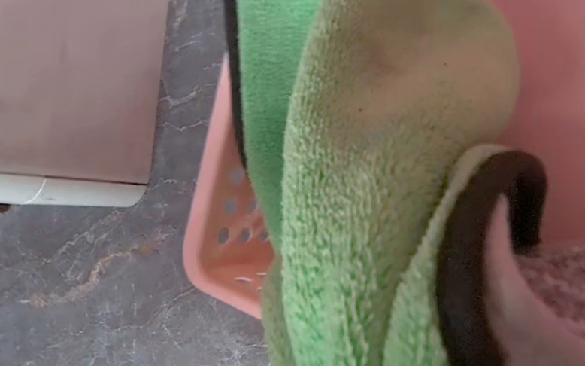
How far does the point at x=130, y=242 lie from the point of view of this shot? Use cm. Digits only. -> 42.7
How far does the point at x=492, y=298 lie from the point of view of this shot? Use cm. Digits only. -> 8.1
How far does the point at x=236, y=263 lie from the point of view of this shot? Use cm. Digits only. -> 27.8
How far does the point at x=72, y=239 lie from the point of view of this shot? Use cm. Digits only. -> 47.0
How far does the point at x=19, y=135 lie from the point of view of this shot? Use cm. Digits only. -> 34.9
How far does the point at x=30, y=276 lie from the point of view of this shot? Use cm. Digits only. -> 50.1
